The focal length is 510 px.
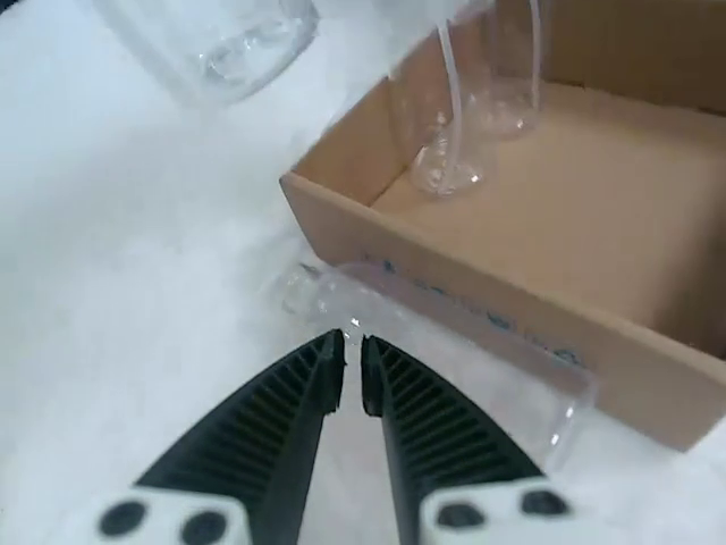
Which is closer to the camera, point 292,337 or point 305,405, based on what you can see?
point 305,405

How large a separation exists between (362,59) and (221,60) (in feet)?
0.366

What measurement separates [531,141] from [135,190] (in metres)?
0.234

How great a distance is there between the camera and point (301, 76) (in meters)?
0.340

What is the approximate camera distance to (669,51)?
260mm

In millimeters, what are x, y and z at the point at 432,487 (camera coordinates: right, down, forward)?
(10, 35, 84)

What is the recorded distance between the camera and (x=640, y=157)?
262 mm

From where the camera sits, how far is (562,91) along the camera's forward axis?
0.303m

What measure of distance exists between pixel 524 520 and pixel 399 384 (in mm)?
49

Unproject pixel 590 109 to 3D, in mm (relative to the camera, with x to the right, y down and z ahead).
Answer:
(122, -92, 289)

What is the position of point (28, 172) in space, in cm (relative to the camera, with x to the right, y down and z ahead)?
(-23.4, -6.8, 34.7)

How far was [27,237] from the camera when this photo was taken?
12.15 inches

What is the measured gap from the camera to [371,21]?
36.2cm

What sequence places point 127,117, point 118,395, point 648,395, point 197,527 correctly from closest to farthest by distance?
point 197,527 < point 648,395 < point 118,395 < point 127,117

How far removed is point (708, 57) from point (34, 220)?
1.265ft

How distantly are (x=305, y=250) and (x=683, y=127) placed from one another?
0.676ft

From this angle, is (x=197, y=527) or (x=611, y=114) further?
(x=611, y=114)

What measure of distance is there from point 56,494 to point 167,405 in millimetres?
53

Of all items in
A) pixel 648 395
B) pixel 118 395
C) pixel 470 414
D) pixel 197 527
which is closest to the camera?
pixel 197 527

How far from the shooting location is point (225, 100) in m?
0.343

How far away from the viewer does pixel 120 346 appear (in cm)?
24.6

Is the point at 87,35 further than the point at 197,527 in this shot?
Yes

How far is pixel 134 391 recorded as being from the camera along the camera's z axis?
0.230 metres
